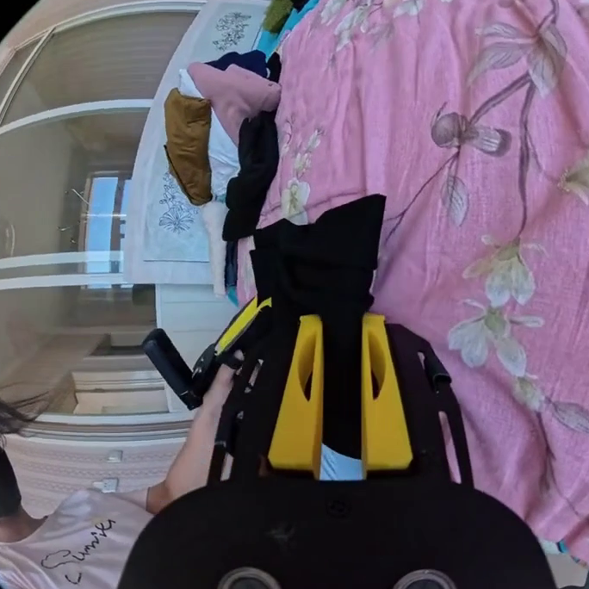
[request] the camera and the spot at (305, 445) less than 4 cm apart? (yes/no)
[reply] No.
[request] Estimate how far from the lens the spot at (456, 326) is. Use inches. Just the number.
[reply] 4.2
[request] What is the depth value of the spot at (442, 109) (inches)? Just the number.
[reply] 4.4
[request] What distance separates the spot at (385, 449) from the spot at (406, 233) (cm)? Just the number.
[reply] 13.0
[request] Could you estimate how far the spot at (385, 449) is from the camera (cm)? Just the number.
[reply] 5.4
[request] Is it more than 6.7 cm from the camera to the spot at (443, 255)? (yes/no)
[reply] Yes.
